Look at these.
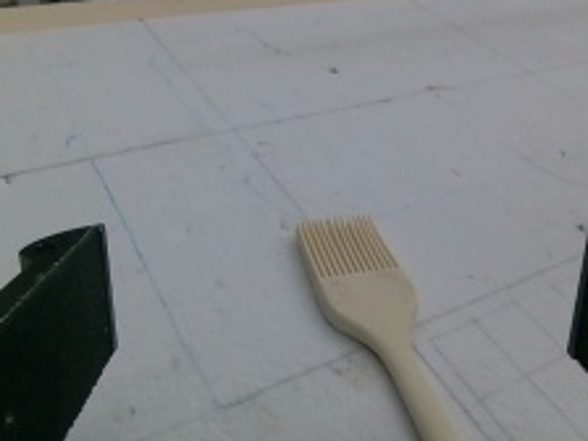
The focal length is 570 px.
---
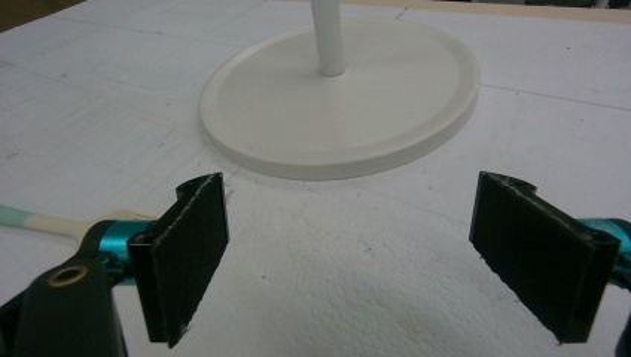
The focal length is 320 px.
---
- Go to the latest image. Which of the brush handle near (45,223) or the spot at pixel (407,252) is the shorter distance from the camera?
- the spot at pixel (407,252)
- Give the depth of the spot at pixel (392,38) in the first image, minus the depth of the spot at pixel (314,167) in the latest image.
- 19.2 cm
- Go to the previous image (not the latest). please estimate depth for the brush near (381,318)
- approx. 17.8 cm
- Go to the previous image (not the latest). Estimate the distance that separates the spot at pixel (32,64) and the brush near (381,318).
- approx. 22.3 cm
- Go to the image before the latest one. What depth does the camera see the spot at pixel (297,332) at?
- approx. 17.9 cm
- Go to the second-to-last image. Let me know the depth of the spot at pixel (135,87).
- approx. 28.2 cm
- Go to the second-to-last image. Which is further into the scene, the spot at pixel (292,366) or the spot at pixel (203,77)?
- the spot at pixel (203,77)
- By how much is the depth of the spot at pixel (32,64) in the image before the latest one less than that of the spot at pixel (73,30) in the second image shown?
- 19.2 cm
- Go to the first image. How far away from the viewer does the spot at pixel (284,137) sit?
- approx. 26.3 cm
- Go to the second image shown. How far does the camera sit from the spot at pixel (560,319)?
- approx. 6.8 cm
